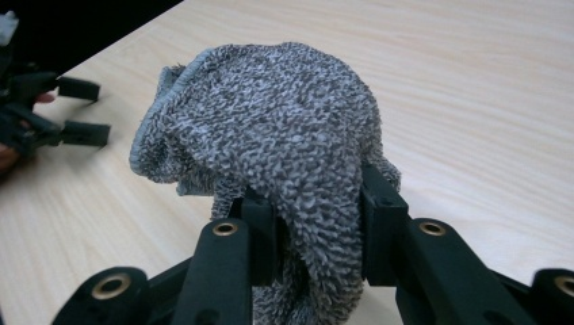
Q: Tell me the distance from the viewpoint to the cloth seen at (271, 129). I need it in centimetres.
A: ~8.4 centimetres
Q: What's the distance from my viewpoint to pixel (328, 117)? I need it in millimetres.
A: ~86 millimetres
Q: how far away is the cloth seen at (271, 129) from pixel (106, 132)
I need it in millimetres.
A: ~289 millimetres
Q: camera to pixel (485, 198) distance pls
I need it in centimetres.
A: ~20.1 centimetres
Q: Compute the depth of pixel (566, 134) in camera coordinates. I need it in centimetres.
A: ~21.8 centimetres
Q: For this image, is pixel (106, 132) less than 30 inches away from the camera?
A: Yes
